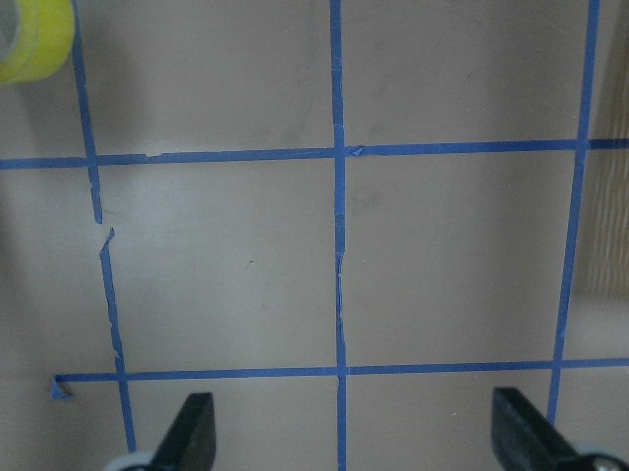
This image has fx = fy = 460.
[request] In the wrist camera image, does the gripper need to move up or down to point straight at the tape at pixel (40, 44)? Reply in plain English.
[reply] In the camera picture, the jaws need to travel toward the tape at pixel (40, 44) by going up.
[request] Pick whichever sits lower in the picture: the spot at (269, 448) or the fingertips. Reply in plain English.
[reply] In the picture, the spot at (269, 448) appears lower than the fingertips.
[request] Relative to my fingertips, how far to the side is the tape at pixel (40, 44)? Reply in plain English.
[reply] Lining my fingers up with the tape at pixel (40, 44) takes a sideways move of 23.8 cm left.
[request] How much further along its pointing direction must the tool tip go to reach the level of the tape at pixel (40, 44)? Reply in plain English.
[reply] The forward distance from the fingertips along the approach axis to the tape at pixel (40, 44) is 23.2 cm.
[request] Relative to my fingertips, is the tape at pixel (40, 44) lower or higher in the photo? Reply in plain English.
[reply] The tape at pixel (40, 44) is higher in the photo.
